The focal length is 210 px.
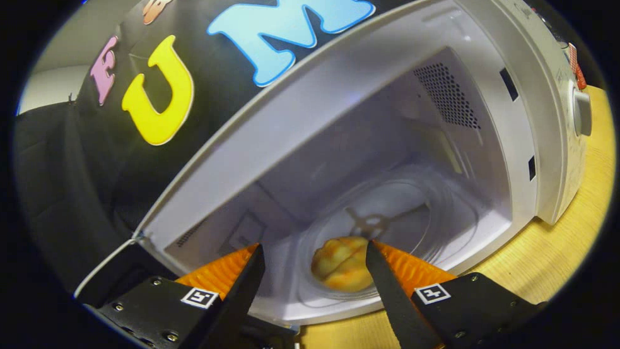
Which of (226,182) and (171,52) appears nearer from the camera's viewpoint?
(226,182)

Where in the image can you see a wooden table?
(543, 264)

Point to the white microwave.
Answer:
(511, 36)

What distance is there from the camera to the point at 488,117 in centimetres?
9.2

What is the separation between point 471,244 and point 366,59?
203mm

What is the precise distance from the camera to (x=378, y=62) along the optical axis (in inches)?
3.19

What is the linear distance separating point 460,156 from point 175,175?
63.9 centimetres

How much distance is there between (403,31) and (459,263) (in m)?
0.218

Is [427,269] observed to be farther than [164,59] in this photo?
No

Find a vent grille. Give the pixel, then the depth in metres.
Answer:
(448, 96), 0.125 metres

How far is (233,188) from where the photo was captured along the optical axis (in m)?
0.110

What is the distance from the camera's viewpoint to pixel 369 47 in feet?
0.256

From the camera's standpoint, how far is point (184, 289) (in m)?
0.068

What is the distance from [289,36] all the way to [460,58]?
40.9 centimetres

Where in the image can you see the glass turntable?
[404,226]

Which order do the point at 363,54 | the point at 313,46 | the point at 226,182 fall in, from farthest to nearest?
the point at 313,46
the point at 226,182
the point at 363,54

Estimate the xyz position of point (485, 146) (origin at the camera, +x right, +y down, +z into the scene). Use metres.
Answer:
(0.136, -0.023, 0.115)

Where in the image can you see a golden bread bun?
[338,264]

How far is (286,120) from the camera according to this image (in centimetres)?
9.5

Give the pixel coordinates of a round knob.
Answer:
[581, 112]

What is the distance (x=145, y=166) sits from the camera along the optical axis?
0.505 m

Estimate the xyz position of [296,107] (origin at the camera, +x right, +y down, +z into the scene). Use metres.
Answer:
(-0.007, -0.036, 0.093)

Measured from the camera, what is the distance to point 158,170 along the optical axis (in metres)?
0.506
